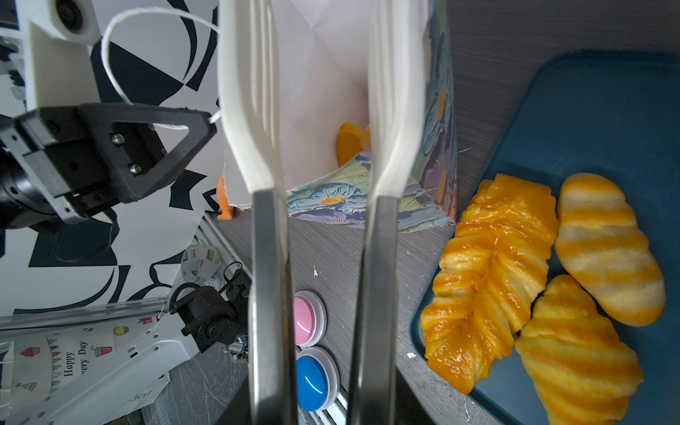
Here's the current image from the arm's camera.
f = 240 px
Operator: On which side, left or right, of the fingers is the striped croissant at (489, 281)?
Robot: right
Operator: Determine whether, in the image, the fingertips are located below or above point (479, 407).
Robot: above
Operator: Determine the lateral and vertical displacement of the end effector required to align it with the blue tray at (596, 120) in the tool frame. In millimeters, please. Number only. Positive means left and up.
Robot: (-286, 58)
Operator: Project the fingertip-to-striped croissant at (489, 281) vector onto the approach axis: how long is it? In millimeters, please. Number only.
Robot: 138
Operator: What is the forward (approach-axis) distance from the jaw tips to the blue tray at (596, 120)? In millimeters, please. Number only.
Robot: 199
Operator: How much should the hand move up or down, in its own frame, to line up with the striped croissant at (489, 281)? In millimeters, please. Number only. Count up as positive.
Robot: -89
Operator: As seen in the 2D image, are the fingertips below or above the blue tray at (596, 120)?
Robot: below
